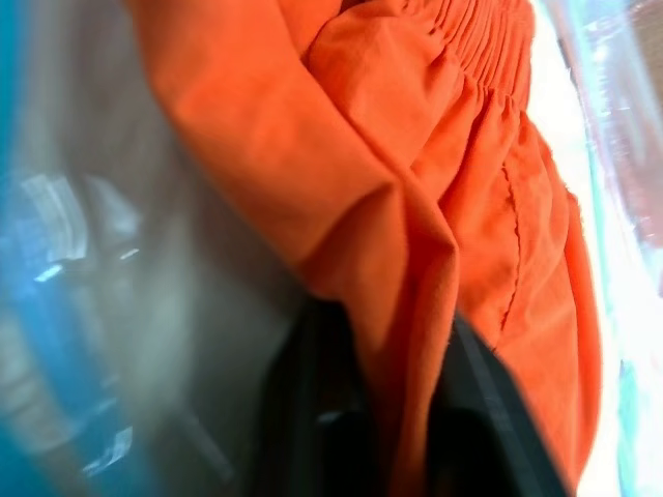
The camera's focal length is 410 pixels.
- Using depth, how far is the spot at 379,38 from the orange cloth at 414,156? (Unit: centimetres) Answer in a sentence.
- Going straight from the spot at 379,38 to the orange cloth at 414,156 covers 2.6 centimetres.
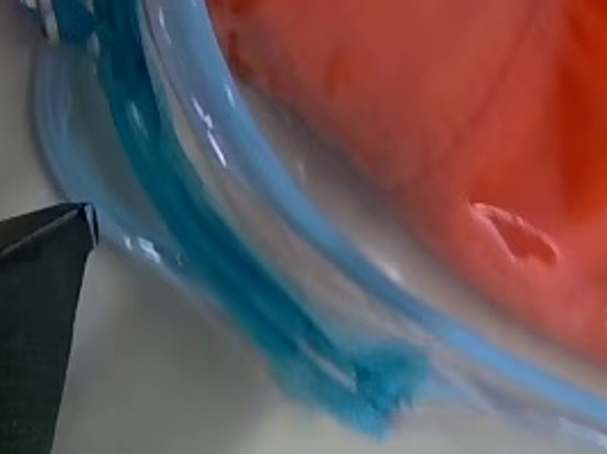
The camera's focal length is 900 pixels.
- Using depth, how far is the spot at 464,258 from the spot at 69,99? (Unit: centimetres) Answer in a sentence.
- Going straight from the spot at 464,258 to the spot at 69,99 covers 6.7 centimetres.
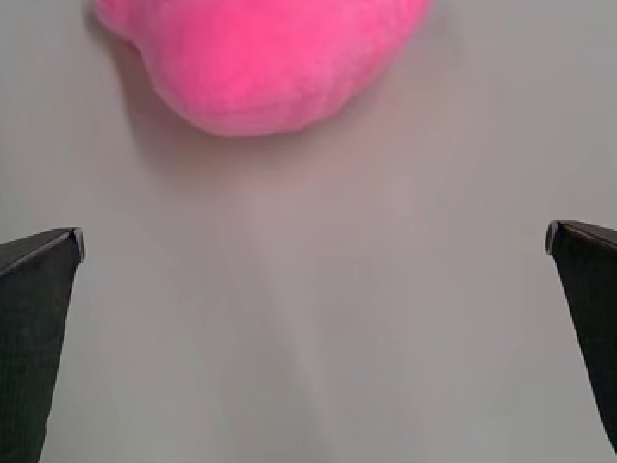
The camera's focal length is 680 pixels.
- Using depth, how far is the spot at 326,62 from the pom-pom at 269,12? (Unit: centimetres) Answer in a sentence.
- Going straight from the spot at 326,62 to the pom-pom at 269,12 covers 2.0 centimetres.
